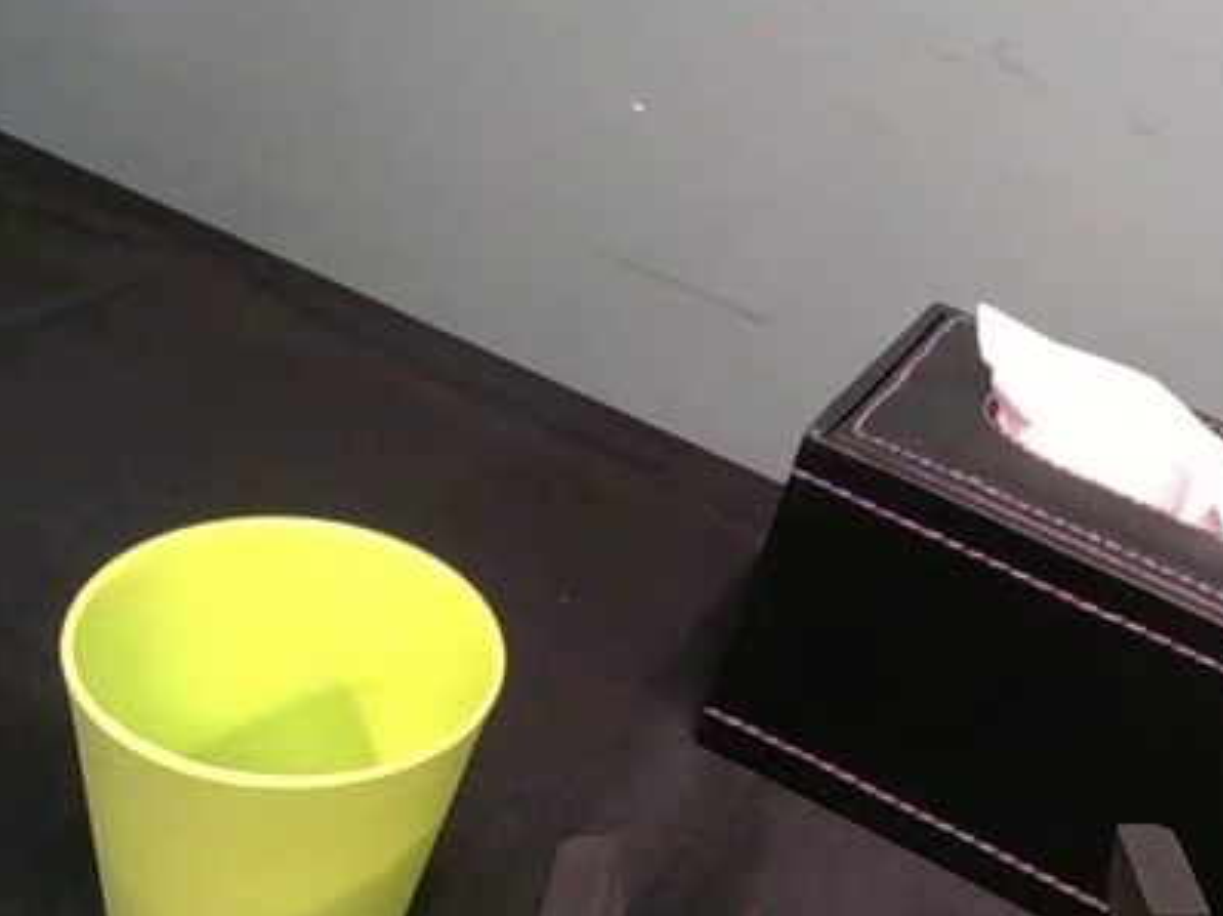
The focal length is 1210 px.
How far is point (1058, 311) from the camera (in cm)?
64.5
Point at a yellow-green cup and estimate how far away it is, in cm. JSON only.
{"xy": [281, 785], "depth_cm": 16.1}
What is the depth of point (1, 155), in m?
0.48
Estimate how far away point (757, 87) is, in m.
0.65
